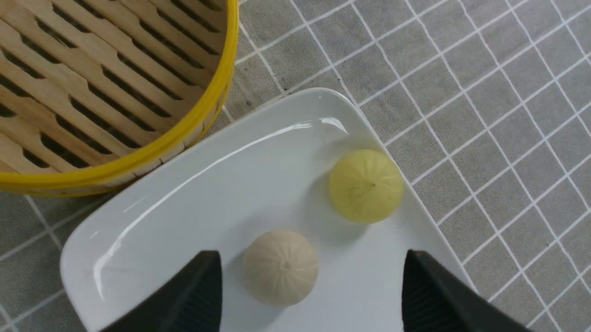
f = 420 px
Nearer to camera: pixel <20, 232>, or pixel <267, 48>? pixel <20, 232>
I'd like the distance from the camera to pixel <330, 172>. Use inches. 12.4
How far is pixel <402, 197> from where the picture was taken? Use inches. 13.4
